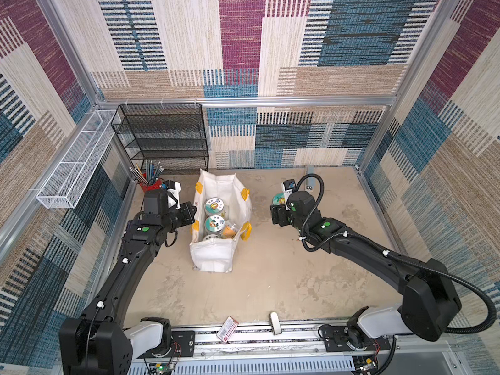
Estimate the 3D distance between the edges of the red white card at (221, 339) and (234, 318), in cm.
7.1
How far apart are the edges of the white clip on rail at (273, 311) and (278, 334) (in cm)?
6.8
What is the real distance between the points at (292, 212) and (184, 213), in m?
0.320
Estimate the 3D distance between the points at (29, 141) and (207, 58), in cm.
59.8
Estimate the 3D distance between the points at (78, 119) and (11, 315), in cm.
62.9
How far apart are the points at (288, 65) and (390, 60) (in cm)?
36.6
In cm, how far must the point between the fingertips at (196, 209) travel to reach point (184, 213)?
10.3
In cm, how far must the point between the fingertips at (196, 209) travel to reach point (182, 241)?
13.2
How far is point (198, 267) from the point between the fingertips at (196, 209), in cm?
23.4
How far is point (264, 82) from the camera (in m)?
0.917
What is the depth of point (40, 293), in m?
0.682
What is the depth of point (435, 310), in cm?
42.7
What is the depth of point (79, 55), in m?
0.819
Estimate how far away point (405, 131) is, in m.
0.934
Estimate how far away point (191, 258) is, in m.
0.805
